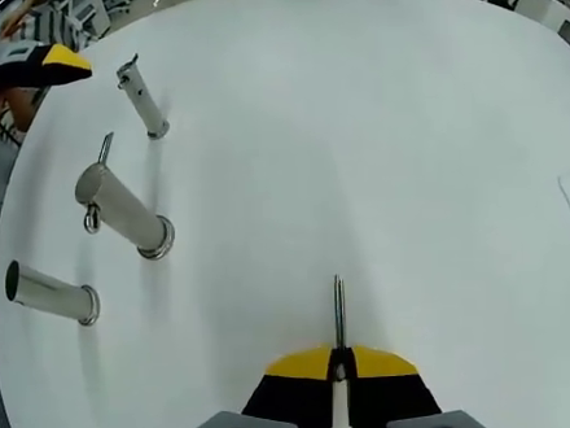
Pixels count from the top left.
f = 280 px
dist the spot at 483,61 to the cotter pin at 337,313 = 32 cm.
the cotter pin at 337,313 range from camera = 13 cm.
the spot at 316,27 distance to camera = 25 cm.
